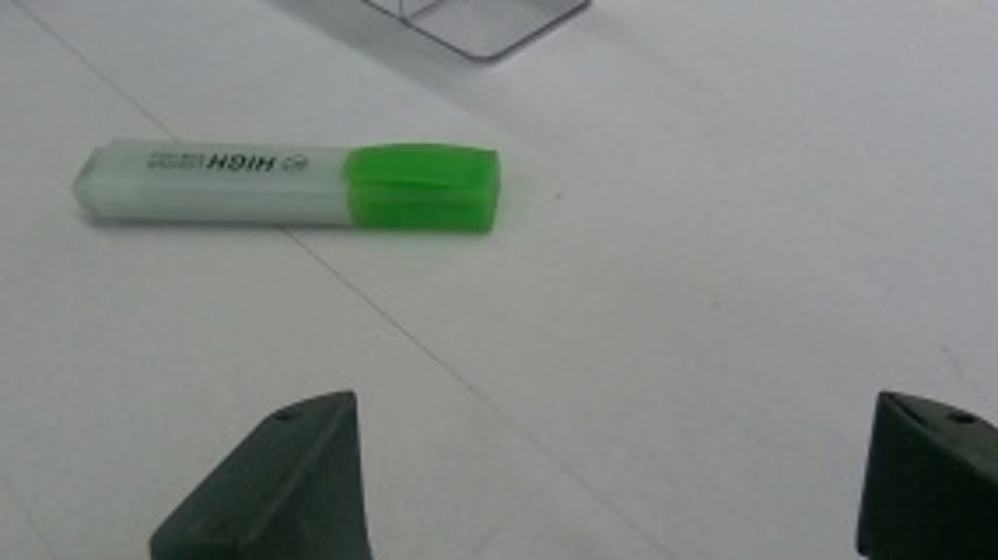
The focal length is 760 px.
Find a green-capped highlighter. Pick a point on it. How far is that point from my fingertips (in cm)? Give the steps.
Where the fingertips would meet: pixel (605, 442), depth ≈ 11.2 cm
Green-capped highlighter: pixel (383, 187), depth ≈ 20.6 cm
Forward = object depth - fingertip depth = 20.6 - 11.2 = 9.4 cm
Right of the fingertips ≈ -5.2 cm
Down from the fingertips ≈ -6.4 cm
Distance = √(forward² + right² + down²) = √(9.4² + (-5.2)² + (-6.4)²) = 12.5 cm
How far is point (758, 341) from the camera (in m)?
0.189
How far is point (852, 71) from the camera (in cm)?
25.0
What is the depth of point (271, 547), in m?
0.071
